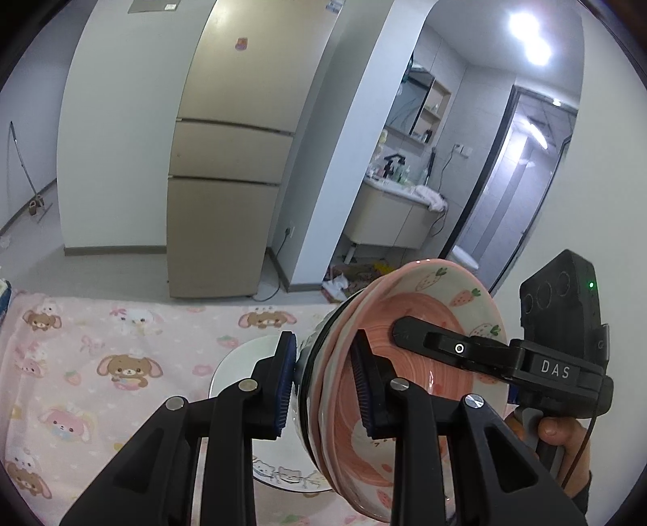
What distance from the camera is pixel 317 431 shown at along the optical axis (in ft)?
0.257

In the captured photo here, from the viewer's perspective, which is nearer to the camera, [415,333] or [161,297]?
[415,333]

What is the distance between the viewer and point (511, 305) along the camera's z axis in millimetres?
490

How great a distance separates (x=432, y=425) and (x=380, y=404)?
0.020m

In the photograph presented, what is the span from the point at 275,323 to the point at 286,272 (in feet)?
4.222

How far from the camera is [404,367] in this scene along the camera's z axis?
5.88 inches

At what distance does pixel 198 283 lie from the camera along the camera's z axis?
1.223 m

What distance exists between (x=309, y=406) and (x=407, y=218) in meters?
1.779

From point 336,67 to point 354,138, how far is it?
0.550m

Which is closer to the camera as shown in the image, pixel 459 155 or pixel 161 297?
pixel 161 297

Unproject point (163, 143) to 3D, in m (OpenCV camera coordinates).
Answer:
(-0.955, -0.769, 1.105)

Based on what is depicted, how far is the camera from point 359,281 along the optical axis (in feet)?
6.693

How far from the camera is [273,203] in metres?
1.142

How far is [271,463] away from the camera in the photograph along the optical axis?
0.193 m

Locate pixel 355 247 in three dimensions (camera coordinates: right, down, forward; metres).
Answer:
(0.282, -0.225, 2.148)

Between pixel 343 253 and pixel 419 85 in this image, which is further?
pixel 343 253

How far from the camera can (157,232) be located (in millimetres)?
1435

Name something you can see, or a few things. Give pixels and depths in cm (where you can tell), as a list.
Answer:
- beige fridge (231, 182): 98.4 cm
- pink cartoon tablecloth (101, 364)
- bathroom vanity (396, 215): 162.6 cm
